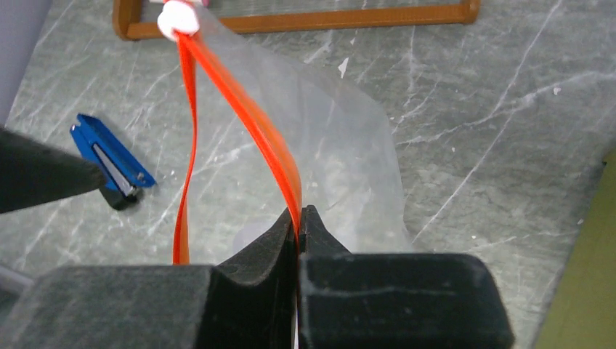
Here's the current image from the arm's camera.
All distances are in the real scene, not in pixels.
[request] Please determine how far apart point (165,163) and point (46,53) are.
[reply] 292 mm
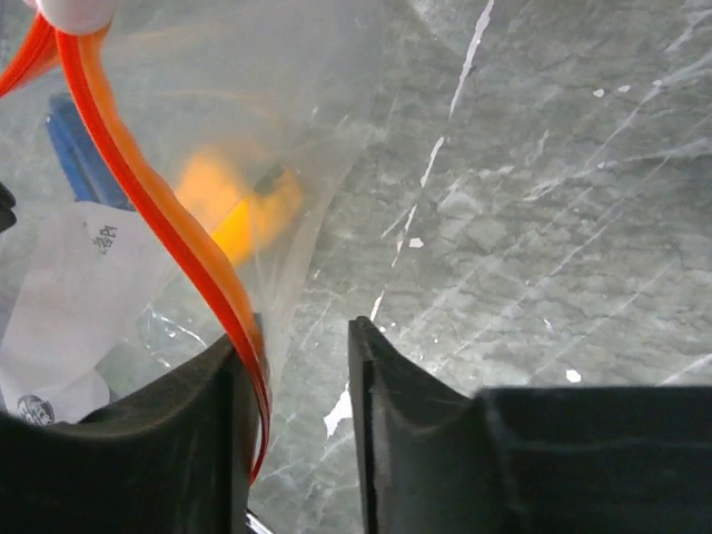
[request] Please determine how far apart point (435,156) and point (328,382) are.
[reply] 167 mm
